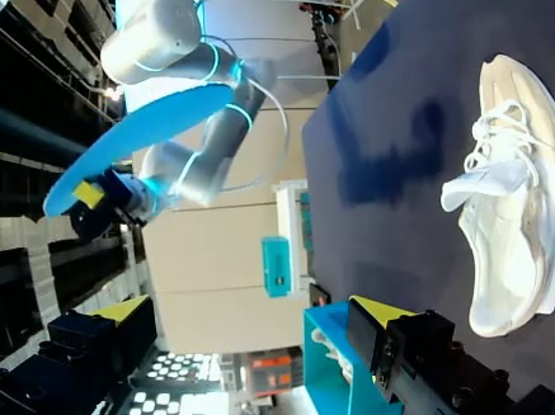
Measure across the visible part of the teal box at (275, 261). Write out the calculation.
Real size ≈ 41.9 cm
Opposite edges: (274, 236), (278, 296)
Apparent size = √((278 - 274)² + (296 - 236)²) = 60 px
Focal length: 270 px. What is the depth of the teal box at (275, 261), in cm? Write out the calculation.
Distance = focal length × real size / apparent size = 270 × 41.9 / 60 = 188.6 cm
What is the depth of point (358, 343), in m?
0.086
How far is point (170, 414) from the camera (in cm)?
533.9
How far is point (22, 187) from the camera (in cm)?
342.8
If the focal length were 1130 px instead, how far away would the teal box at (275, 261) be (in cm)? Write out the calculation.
Distance = focal length × real size / apparent size = 1130 × 41.9 / 60 = 789.1 cm
